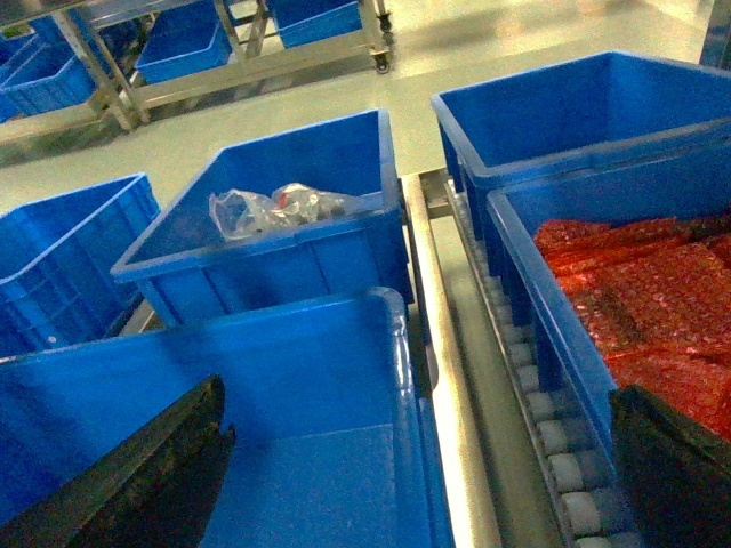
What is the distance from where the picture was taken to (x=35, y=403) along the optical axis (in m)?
0.436

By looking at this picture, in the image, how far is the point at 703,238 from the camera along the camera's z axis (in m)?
0.459

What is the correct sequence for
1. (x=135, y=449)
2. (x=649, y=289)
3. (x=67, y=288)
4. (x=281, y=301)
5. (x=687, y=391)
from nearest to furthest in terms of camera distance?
(x=135, y=449), (x=687, y=391), (x=649, y=289), (x=281, y=301), (x=67, y=288)

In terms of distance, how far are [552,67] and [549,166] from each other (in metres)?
0.473

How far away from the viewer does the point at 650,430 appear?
0.282 ft

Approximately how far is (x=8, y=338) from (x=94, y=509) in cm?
73.8

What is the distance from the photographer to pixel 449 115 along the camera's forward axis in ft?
2.362

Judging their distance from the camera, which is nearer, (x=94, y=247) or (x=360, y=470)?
(x=360, y=470)

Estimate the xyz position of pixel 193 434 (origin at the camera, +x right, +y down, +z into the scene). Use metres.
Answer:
(-0.033, 0.028, 0.084)

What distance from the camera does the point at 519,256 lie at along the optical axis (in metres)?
0.368

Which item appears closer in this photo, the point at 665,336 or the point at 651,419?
the point at 651,419

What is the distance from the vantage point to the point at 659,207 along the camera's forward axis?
0.482 m

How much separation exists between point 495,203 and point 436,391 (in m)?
0.203

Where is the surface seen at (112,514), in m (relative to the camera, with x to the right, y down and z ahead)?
(-0.038, 0.033, 0.065)

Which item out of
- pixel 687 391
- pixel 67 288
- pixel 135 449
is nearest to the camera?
pixel 135 449

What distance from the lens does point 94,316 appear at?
70.8 cm

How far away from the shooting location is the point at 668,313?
1.223 feet

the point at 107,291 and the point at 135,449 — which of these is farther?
the point at 107,291

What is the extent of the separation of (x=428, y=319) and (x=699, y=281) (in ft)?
0.949

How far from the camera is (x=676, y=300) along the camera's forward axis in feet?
1.242

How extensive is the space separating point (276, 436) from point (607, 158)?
17.27 inches

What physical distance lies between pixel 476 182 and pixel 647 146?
0.174 meters

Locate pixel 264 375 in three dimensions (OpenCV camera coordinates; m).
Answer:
(-0.098, 0.082, 0.408)
